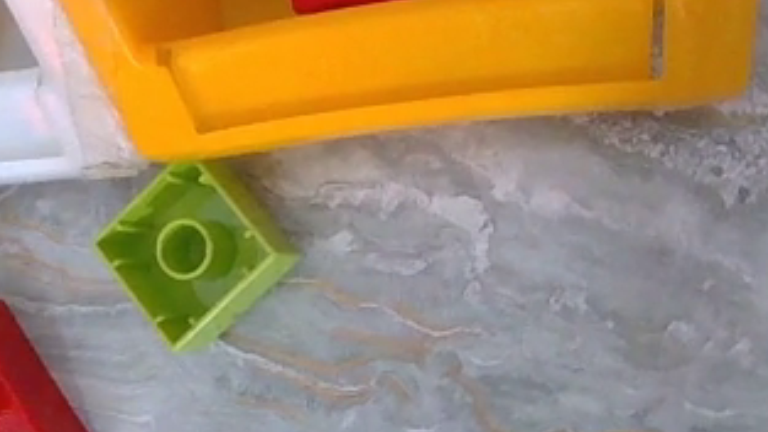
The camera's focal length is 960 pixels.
(1) Want the green lego seen at x=195, y=249 closer to the image centre? Push it from which side, left or right?
Solution: left
(2) Taking x to grow rightward, would the offset dx = x_object - x_centre for the green lego seen at x=195, y=249 be positive or negative?
Solution: negative
